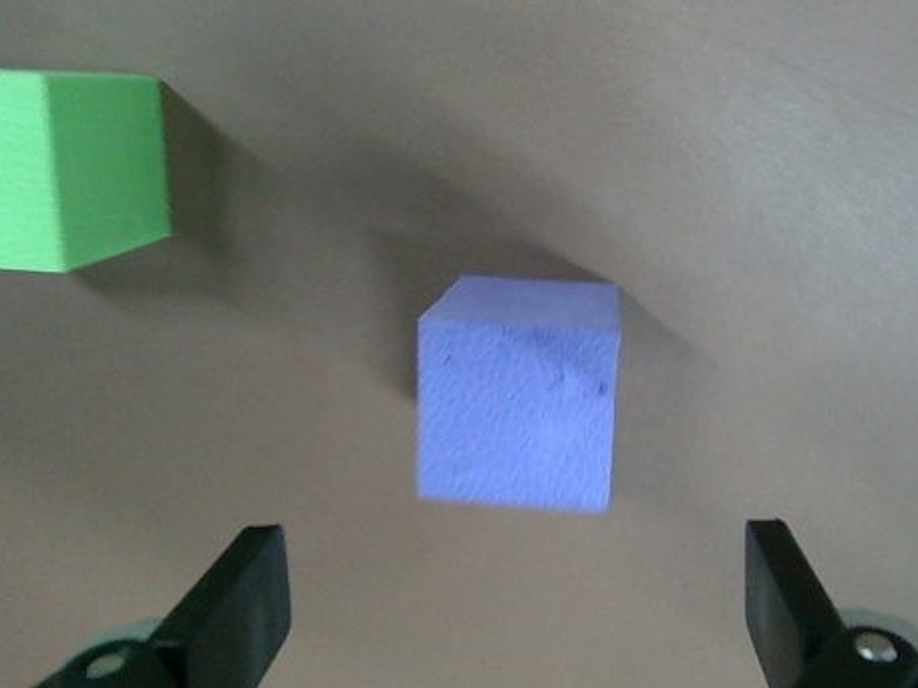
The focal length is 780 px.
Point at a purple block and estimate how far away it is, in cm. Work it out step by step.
Position in the image: (518, 391)
Edges: (418, 387), (615, 399)
Apparent size = √((615 − 418)² + (399 − 387)²) = 197 px
Real size ≈ 5.8 cm
Depth = focal length × real size ÷ apparent size = 780 × 5.8 ÷ 197 = 23.0 cm
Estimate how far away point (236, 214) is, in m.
0.286
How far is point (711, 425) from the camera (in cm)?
29.0
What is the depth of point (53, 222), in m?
0.229
